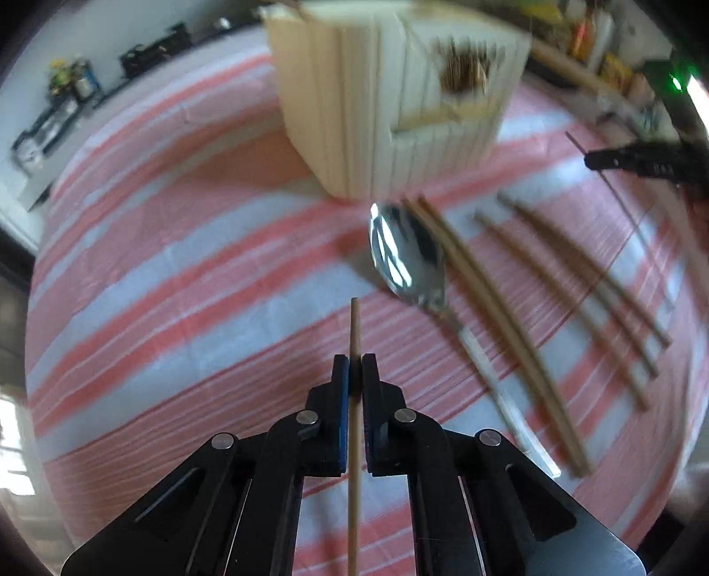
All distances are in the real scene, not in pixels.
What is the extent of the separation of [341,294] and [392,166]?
0.085 metres

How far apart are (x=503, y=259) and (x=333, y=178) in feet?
0.405

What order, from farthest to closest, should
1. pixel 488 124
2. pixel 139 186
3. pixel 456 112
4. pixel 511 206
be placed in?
pixel 139 186 > pixel 511 206 > pixel 488 124 > pixel 456 112

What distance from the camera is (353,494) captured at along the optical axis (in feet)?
0.339

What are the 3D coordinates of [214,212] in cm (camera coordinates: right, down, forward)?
(-10.3, -6.1, 18.1)

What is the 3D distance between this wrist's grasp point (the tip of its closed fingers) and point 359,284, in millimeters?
48

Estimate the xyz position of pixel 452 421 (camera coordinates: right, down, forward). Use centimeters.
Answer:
(5.3, 6.7, 12.6)

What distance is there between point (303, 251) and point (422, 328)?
8.4cm

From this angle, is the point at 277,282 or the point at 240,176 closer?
the point at 277,282

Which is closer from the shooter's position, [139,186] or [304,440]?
[304,440]

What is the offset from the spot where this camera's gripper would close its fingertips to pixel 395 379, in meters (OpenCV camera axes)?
(0.023, 0.010, 0.006)

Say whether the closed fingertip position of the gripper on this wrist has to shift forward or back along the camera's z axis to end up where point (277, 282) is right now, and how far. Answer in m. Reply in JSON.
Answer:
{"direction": "forward", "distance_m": 0.027}

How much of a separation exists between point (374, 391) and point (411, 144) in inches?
5.47

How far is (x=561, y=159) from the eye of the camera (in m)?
0.208

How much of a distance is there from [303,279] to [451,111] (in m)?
0.137

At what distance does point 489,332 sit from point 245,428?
14.7cm

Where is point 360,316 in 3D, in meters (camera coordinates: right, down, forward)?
(0.005, 0.012, 0.149)

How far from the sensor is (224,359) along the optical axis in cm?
14.0

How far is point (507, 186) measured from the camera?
18.7cm

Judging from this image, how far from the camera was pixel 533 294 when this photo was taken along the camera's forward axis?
150 mm

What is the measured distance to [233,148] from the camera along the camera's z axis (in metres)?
0.210

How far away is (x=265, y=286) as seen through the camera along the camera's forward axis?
157 mm

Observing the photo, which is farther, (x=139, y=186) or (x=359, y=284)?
(x=139, y=186)

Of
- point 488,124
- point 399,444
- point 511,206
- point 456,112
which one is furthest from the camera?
point 511,206

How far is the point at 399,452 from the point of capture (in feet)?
0.201

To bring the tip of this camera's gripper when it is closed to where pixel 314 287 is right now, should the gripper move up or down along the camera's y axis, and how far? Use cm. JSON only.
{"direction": "up", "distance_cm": 3.8}

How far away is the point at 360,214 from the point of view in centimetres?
17.5
